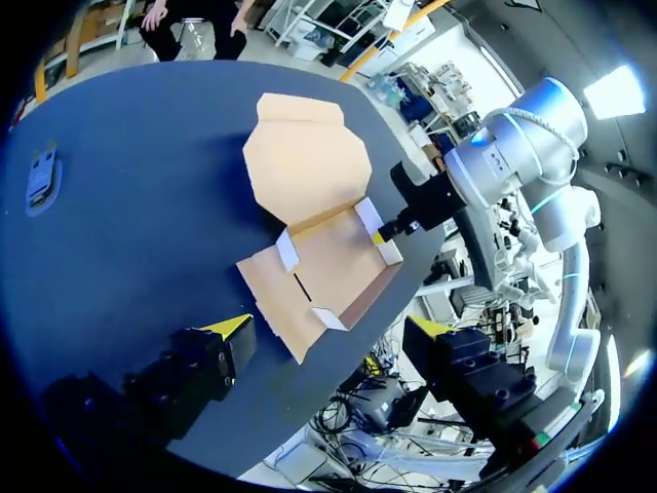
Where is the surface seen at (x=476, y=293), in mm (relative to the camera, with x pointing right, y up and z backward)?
(1353, -486, -1634)

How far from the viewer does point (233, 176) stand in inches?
10.75

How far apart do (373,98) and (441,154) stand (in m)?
1.740

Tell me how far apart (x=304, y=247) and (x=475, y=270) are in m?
1.391

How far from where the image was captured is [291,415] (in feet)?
0.684

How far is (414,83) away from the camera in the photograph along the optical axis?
10.992 feet

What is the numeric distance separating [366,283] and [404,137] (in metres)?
3.612

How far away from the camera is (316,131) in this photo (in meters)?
0.297

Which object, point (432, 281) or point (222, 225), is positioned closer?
point (222, 225)

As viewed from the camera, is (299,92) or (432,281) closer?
(299,92)

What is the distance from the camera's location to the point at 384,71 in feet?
11.127

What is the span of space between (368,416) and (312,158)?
48.23 inches

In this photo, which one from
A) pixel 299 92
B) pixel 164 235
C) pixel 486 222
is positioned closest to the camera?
pixel 164 235

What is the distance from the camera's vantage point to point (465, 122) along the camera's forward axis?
311.7 cm

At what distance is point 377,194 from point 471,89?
4918 millimetres

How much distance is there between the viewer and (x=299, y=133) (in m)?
0.270

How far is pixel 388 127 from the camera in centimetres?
72.2

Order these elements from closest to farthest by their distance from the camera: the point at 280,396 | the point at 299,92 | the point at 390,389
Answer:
1. the point at 280,396
2. the point at 299,92
3. the point at 390,389

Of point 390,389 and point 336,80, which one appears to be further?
point 390,389

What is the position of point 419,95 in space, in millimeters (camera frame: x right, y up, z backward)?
(1818, 2982, -3432)

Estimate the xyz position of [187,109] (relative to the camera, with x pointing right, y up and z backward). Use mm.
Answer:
(-232, 213, -247)

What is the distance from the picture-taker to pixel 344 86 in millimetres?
634
